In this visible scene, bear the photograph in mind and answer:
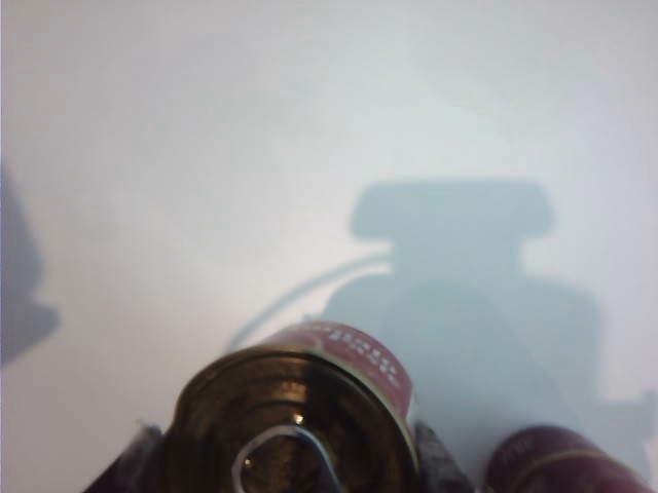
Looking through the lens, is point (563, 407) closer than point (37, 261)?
Yes

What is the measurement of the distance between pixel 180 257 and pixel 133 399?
0.228 feet

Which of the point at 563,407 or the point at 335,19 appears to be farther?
the point at 335,19

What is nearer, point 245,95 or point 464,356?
point 464,356

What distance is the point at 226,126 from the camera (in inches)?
8.86

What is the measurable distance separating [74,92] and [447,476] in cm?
24.5

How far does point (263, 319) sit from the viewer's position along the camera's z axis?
0.22 metres

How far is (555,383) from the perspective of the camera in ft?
0.66

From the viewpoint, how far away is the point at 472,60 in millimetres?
214

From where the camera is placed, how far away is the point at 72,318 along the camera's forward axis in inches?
8.91

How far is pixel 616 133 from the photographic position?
204 millimetres

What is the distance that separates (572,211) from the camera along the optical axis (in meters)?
0.20

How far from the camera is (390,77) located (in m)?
0.22

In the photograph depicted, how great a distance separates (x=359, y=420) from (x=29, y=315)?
20.7 cm

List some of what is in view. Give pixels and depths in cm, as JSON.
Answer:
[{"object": "gold lid", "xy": [298, 410], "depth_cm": 9.3}]

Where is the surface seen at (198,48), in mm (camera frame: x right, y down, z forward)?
(-67, -96, 230)

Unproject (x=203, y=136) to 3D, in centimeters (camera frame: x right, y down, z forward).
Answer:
(-6.4, -5.3, 22.6)

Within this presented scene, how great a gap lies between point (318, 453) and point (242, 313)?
132mm
